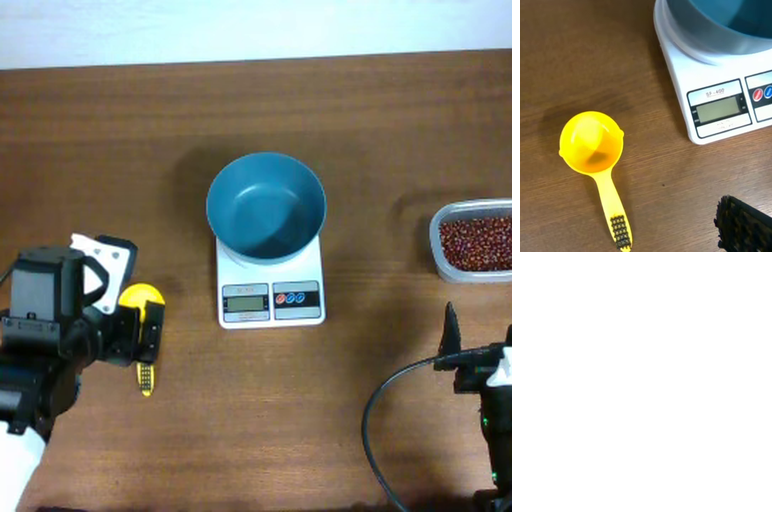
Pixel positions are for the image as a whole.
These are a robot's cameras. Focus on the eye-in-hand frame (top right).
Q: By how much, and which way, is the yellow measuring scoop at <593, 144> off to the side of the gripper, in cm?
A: Probably 2.6 centimetres left.
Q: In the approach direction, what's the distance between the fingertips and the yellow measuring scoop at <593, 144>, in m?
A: I'd say 0.154 metres.
